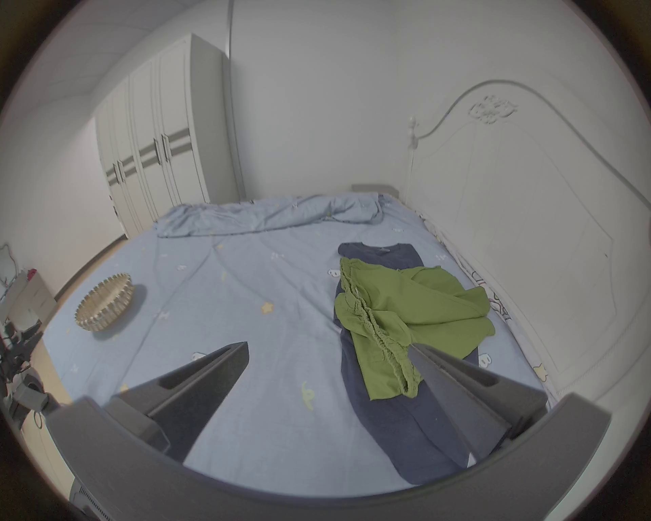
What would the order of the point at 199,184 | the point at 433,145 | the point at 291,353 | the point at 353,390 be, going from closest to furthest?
1. the point at 353,390
2. the point at 291,353
3. the point at 433,145
4. the point at 199,184

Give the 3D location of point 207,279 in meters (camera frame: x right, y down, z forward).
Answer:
(-0.392, 0.062, 0.517)

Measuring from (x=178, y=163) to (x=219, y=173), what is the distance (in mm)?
373

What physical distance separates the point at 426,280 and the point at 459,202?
402 millimetres

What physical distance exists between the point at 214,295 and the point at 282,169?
150.3 centimetres

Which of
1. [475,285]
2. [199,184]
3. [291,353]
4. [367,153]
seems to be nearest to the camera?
[291,353]

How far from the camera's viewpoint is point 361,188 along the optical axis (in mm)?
1492

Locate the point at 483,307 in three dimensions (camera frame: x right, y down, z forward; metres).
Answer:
(0.371, 0.109, 0.321)

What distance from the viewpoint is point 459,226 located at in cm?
59.0

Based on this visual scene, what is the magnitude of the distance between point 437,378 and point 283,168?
184.5 centimetres

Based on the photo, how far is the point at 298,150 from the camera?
1.476m

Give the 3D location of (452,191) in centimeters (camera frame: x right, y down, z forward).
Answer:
(53.0, -29.0, 61.2)

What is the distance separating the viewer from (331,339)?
35.3cm

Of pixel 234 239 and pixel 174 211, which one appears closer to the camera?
pixel 234 239

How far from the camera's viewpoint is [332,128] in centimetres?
135.7

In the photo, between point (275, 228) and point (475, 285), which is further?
point (275, 228)

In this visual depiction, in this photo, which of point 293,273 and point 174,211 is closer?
point 293,273

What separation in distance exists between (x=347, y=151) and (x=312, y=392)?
1749 mm

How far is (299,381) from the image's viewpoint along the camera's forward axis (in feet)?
0.917

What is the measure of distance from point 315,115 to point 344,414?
187.4cm

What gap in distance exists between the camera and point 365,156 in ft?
4.886

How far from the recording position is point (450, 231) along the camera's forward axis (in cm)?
65.6

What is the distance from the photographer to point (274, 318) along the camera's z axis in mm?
401
